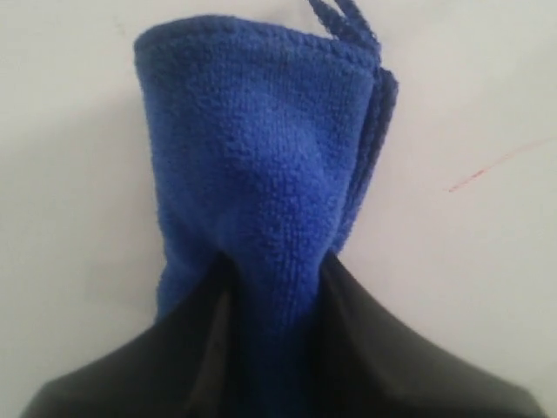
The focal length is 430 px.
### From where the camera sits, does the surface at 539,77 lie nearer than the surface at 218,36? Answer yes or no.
no

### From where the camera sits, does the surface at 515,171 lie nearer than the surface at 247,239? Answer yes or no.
no

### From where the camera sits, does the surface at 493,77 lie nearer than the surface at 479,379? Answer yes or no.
no

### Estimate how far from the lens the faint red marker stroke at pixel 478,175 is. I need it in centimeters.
about 15.2 cm

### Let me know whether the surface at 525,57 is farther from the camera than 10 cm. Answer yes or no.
yes

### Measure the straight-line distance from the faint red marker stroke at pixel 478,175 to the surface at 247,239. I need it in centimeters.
about 9.5 cm

